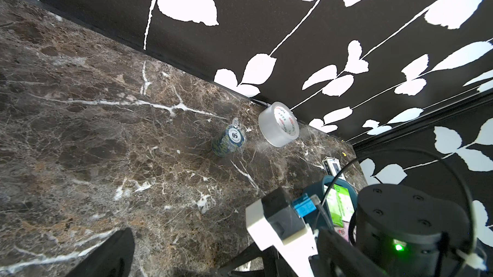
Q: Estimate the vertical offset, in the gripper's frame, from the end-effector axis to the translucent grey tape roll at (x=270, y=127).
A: Down: 9.3 centimeters.
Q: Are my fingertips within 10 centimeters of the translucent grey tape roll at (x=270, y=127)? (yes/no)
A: No.
